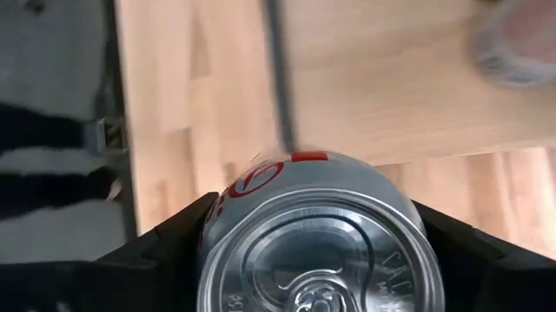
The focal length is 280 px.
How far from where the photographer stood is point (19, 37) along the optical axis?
3.665 feet

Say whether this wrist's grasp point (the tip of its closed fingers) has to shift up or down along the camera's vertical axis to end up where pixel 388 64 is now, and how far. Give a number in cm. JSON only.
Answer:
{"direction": "up", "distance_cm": 9.2}

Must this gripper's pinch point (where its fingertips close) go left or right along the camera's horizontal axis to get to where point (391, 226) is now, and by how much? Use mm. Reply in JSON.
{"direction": "right", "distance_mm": 18}

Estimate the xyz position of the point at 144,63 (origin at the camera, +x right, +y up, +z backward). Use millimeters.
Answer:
(-204, 136, -410)

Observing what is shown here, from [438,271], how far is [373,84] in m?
0.18

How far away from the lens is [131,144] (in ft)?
1.33

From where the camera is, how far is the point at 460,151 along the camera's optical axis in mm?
215

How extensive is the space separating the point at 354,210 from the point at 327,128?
159 millimetres

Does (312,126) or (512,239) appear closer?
(312,126)

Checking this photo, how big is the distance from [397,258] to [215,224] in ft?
0.16

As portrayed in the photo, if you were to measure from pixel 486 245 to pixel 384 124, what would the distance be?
16.7 centimetres

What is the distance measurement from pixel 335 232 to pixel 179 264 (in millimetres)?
41

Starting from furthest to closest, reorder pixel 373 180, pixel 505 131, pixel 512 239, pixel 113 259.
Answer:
pixel 512 239, pixel 505 131, pixel 373 180, pixel 113 259

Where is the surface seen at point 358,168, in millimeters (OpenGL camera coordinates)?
(22, -4, -84)

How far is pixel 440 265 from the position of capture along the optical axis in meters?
0.07

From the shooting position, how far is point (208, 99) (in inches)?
15.53

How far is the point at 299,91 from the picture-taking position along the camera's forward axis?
232 millimetres

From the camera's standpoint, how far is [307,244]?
0.08m

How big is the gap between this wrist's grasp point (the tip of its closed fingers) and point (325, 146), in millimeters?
124

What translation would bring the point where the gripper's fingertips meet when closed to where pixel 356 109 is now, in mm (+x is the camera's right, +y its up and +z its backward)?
(48, 56, -117)

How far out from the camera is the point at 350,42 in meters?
0.23

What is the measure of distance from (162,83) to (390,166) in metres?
0.34

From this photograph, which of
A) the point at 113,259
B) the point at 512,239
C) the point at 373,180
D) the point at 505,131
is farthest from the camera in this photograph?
the point at 512,239

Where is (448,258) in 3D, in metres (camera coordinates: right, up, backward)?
(0.043, -0.027, -0.072)

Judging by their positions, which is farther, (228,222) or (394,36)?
(394,36)

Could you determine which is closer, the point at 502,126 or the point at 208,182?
the point at 502,126

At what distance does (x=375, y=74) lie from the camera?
0.739 feet
